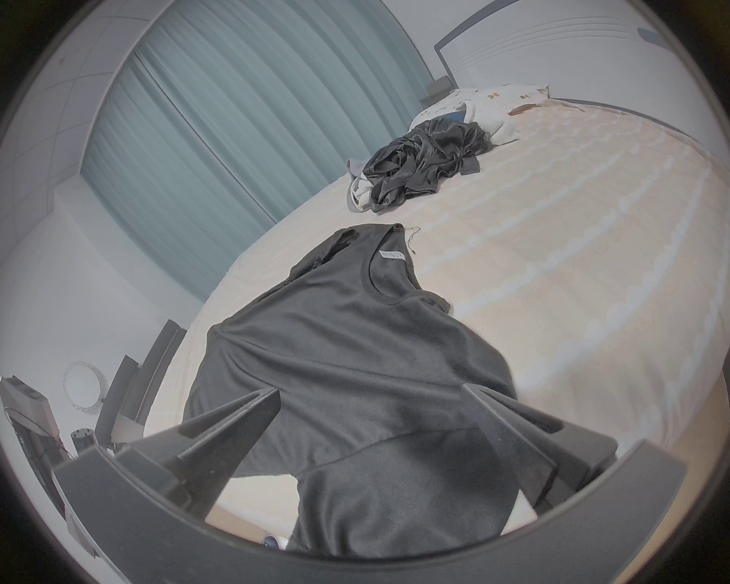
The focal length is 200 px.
Along the viewing direction, how far away is the spot at (429,419)?
a) 0.336 m b) 0.199 m c) 0.070 m d) 0.118 m

d

For this image, determine the depth of the spot at (462,159).
a) 0.162 m b) 0.078 m c) 0.707 m d) 0.339 m

d

I want to know how far the spot at (235,197) is from the camera.
a) 2.976 m b) 0.679 m c) 1.422 m d) 0.324 m

c

From where the camera sits, does the spot at (200,199) lie nearer than the spot at (540,319)?
a) No b) Yes

a

The spot at (305,334) is how far from the camera?
a) 0.266 m b) 0.049 m c) 0.152 m d) 0.086 m

a

How far does the camera sit from the spot at (210,226)?
a) 1.553 m b) 2.592 m c) 4.325 m

a

